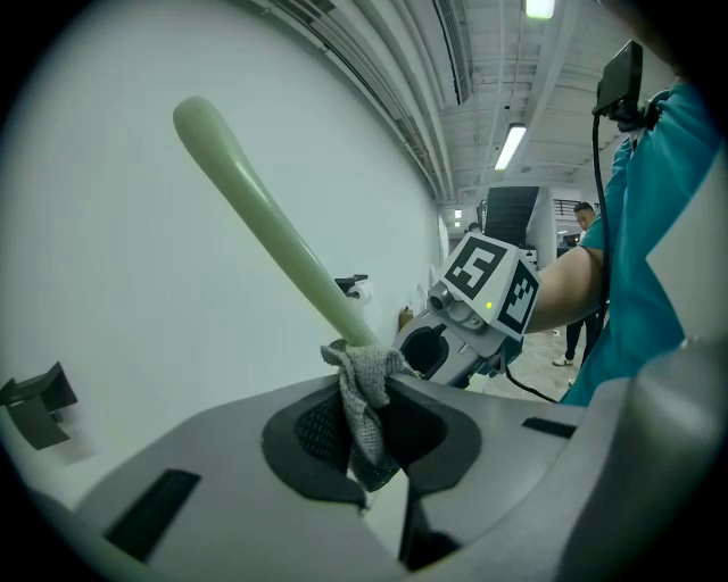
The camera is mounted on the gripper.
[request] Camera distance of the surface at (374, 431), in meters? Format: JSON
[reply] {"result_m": 0.085}
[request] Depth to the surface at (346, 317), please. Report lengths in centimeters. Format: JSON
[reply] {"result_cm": 10.0}
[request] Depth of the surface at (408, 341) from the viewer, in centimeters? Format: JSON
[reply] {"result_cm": 19.9}
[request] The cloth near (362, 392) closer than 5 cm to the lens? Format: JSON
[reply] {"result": false}
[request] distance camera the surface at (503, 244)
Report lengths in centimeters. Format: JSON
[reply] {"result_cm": 11.6}
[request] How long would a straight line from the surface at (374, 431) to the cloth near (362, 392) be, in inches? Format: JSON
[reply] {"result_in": 1.1}
